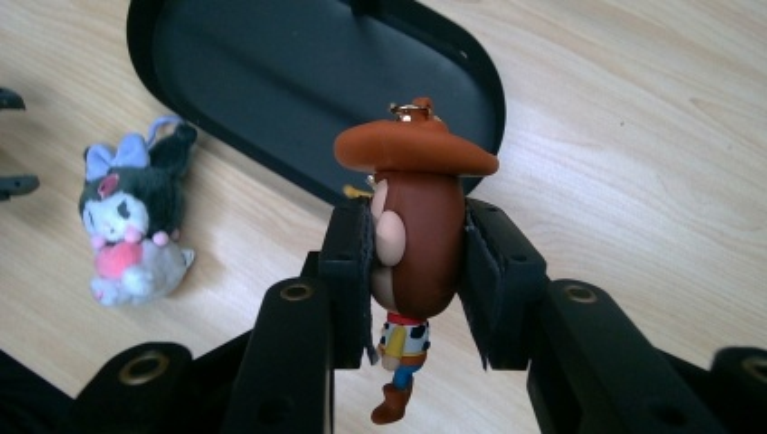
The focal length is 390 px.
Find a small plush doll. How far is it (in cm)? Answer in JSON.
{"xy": [131, 198], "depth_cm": 25.7}
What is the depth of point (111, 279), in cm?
25.6
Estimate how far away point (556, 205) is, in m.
0.28
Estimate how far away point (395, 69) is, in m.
0.30
